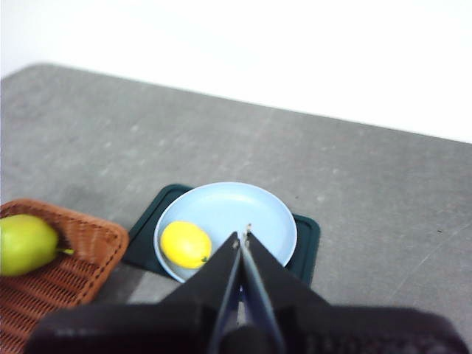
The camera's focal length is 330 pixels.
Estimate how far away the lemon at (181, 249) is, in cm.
40.5
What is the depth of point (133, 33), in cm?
79.6
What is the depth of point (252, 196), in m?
0.533
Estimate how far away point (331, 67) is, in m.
0.704
